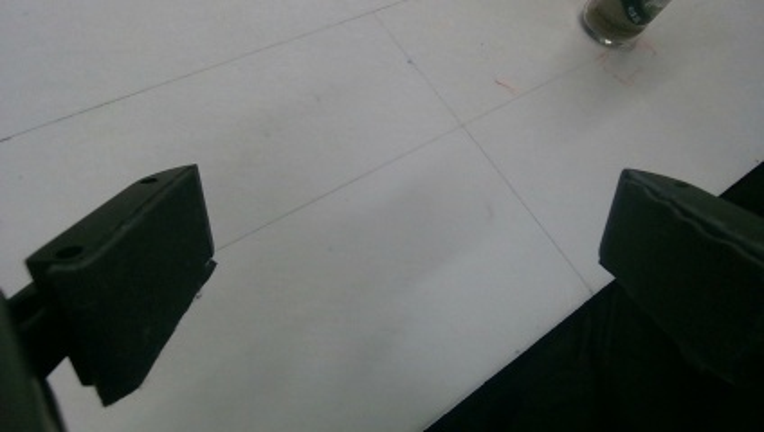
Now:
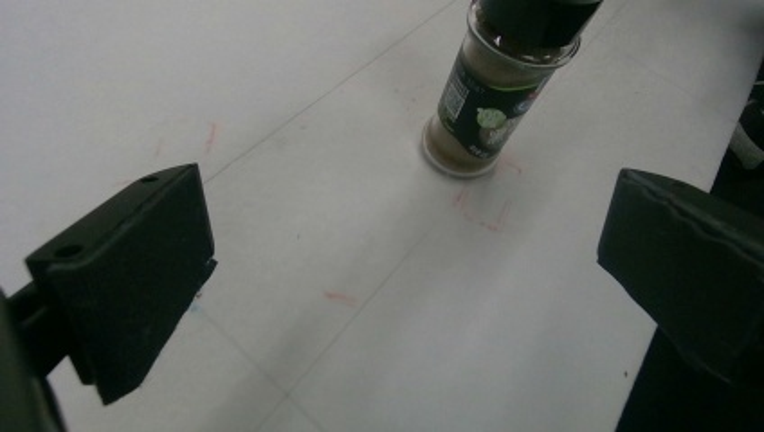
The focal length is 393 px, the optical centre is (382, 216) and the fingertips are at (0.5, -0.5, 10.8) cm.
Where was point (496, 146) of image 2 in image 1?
[650, 12]
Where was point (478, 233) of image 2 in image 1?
[611, 80]
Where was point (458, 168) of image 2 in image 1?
[608, 32]
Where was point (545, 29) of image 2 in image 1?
out of view
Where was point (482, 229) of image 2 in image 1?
[613, 80]
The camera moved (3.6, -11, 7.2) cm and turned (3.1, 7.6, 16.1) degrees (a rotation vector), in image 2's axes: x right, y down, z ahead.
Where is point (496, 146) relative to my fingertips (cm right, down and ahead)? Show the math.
In image 1: (650, 12)
Lens distortion: small
Without the rotation = (650, 12) rotated by (-3.1, -7.6, -16.1) degrees = (518, -2)
Parallax in y = -2 − 146 = -148 px
Pixels from centre = -2 − 216 = -218 px
Depth = (focal length × move down − pixels from centre × move ahead) / parallax = (393 × (-11) − (-218) × 7.2) / (-148) = (-4323 − (-1569.6)) / (-148) = -2753.4 / (-148) = 18.6 cm
Right of the camera = (x − centre x) × depth / focal length = (496 − 382) × 18.6 / 393 = 5.4 cm
Down from the camera = (y − centre y) × depth / focal length = (146 − 216) × 18.6 / 393 = -3.3 cm
Offset = (right, down, depth) − fingertips = (5.4, -3.3, 18.6) − (0.5, -0.5, 10.8) = (4.9, -2.8, 7.8) cm
Between the fingers? no
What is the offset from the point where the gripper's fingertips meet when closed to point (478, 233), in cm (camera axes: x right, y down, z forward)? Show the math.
In image 1: (611, 80)
Lens distortion: small
Without the rotation = (611, 80) rotated by (-3.1, -7.6, -16.1) degrees = (504, 64)
Parallax in y = 64 − 233 = -169 px
Pixels from centre = 64 − 216 = -152 px
Depth = (focal length × move down − pixels from centre × move ahead) / parallax = (393 × (-11) − (-152) × 7.2) / (-169) = (-4323 − (-1094.4)) / (-169) = -3228.6 / (-169) = 19.1 cm
Right of the camera = (x − centre x) × depth / focal length = (478 − 382) × 19.1 / 393 = 4.7 cm
Down from the camera = (y − centre y) × depth / focal length = (233 − 216) × 19.1 / 393 = 0.8 cm
Offset = (right, down, depth) − fingertips = (4.7, 0.8, 19.1) − (0.5, -0.5, 10.8) = (4.2, 1.3, 8.3) cm
Between the fingers? no
